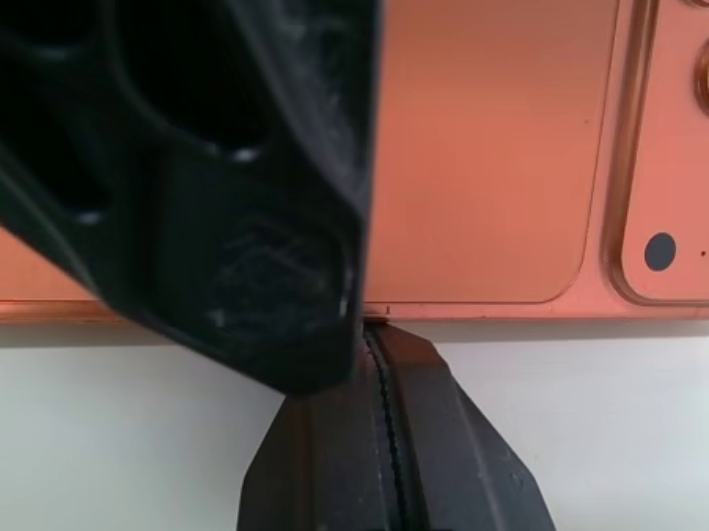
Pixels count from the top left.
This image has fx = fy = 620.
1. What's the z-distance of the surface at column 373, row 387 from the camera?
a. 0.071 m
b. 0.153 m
a. 0.071 m
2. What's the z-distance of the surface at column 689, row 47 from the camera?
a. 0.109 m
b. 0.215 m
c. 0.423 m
a. 0.109 m
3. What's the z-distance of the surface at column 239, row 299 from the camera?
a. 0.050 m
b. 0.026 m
a. 0.050 m
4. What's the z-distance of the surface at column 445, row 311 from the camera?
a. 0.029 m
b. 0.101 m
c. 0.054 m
b. 0.101 m
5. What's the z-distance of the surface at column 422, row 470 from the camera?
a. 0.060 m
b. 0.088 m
a. 0.060 m
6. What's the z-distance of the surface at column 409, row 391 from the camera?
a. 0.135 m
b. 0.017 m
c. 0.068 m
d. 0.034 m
c. 0.068 m
